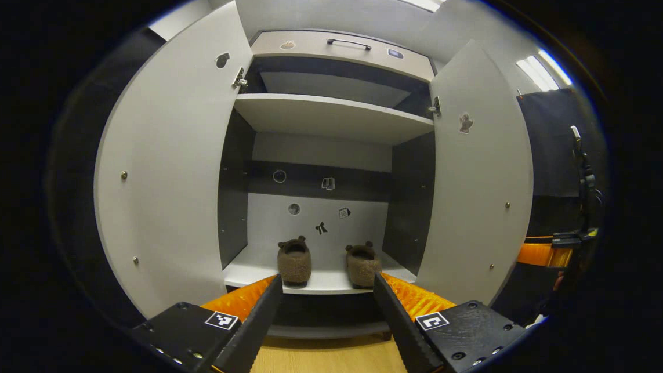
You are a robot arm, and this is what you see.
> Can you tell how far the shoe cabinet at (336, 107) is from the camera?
About 37.8 centimeters.
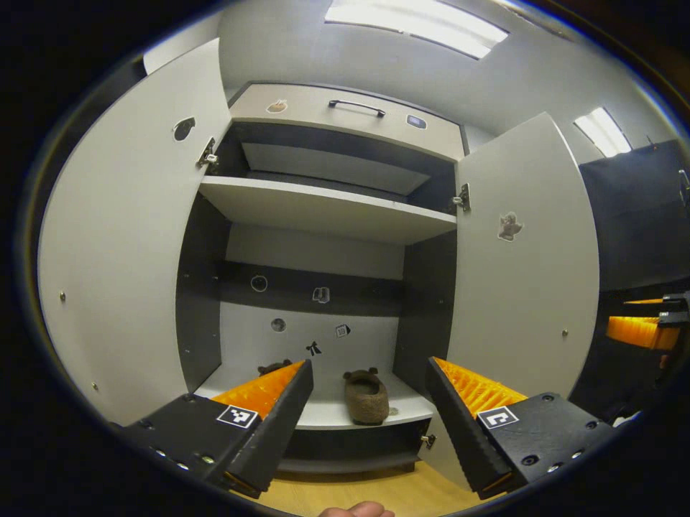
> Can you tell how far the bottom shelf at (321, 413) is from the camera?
About 36.1 centimeters.
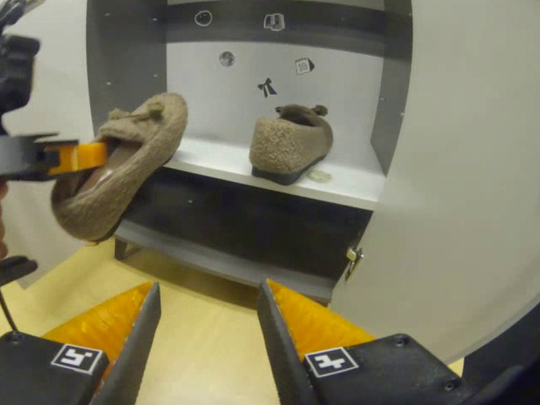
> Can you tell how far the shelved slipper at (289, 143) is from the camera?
About 29.8 centimeters.
